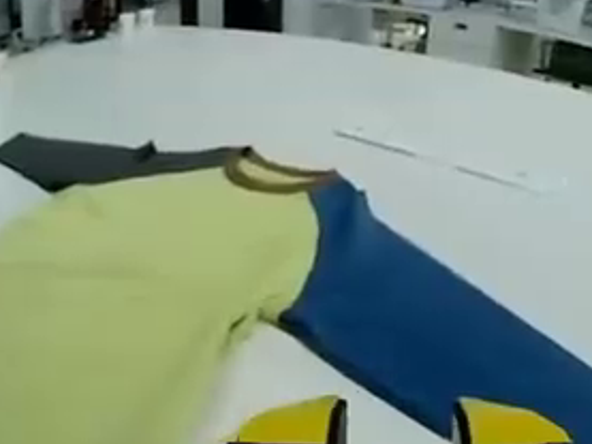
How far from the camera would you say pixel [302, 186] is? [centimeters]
Estimated at 47.5 cm.
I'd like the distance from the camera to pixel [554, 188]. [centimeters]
46.2 cm, roughly.
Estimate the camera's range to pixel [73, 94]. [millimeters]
876 mm or so.
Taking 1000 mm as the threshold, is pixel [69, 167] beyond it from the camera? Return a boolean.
False
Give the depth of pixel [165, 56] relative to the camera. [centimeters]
It's 115.0 cm away.
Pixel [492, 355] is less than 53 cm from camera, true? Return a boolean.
True
